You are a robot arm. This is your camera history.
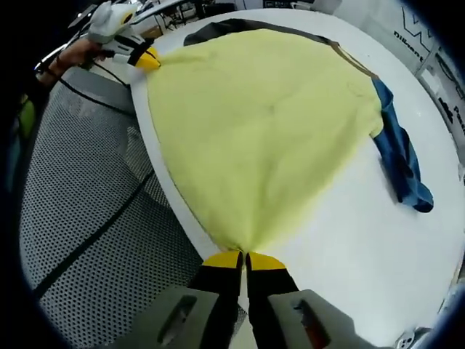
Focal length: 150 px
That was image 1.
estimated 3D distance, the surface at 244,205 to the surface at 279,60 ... 220 millimetres
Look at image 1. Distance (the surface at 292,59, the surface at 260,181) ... 209 millimetres
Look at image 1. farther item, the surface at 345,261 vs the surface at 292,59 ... the surface at 292,59
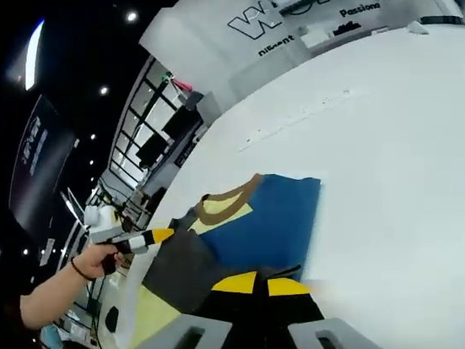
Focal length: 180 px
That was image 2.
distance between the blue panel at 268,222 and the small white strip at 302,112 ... 234 millimetres
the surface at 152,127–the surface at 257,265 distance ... 4604 millimetres
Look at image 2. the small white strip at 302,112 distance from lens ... 306 millimetres
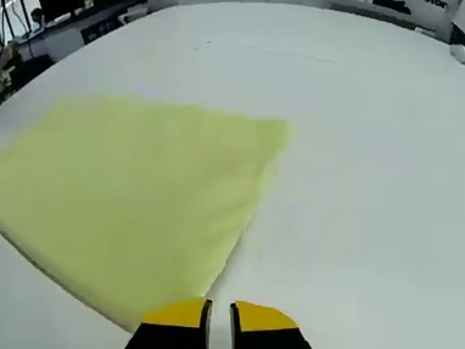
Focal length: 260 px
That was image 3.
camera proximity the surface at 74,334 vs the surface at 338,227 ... the surface at 74,334
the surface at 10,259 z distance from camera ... 148 millimetres
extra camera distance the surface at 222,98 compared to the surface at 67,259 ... 138 millimetres
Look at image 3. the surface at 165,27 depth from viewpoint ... 626 millimetres
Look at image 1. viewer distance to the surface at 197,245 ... 126 millimetres
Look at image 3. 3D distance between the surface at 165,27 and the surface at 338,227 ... 698 millimetres
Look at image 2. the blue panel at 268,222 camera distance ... 171 millimetres
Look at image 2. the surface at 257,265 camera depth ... 143 millimetres
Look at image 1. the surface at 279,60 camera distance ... 177 millimetres
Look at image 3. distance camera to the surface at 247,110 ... 270 millimetres
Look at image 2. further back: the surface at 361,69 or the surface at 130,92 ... the surface at 130,92
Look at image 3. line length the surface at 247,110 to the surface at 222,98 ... 39 millimetres
